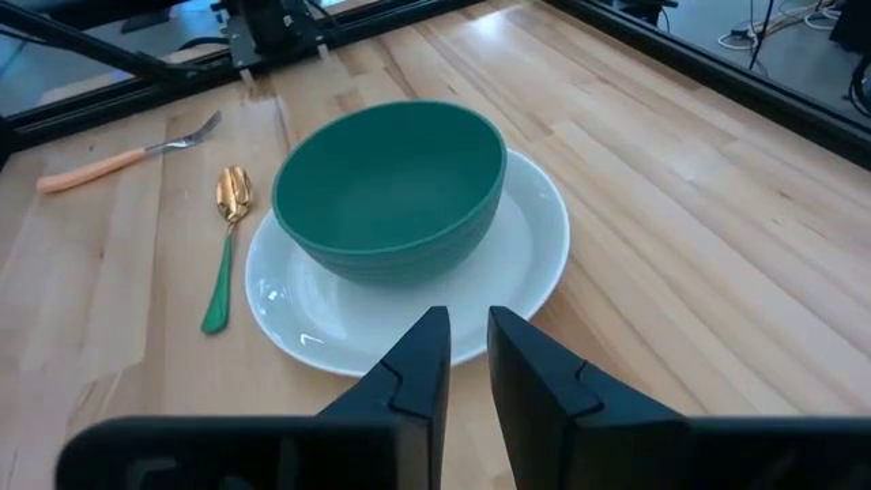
Farther one, the fork or the spoon?
The fork.

The bowl: how wide in centimeters?
14.2 cm.

Of the two, the bowl and the plate, which one is farther back?
The bowl.

Find the depth of the teal handle. Give it in centimeters.
32.4 cm.

